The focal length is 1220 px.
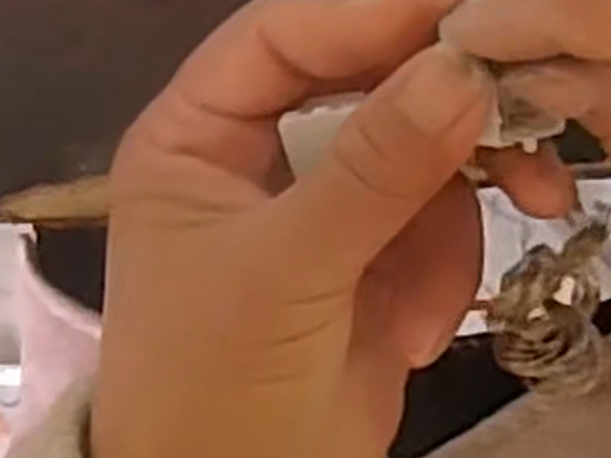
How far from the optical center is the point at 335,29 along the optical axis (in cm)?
23.7

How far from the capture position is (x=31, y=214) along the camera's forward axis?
1.058 feet

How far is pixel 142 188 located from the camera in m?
0.26

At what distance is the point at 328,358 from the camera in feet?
0.80

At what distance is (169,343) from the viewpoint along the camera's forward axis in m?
0.25

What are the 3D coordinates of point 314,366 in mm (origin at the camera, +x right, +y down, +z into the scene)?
(1, 26, 242)

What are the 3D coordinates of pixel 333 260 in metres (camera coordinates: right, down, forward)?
(0.005, 0.006, 0.233)

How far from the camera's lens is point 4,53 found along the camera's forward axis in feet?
1.04

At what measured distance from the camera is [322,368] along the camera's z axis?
9.61 inches

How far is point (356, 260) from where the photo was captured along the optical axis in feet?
0.77

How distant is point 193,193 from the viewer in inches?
9.83
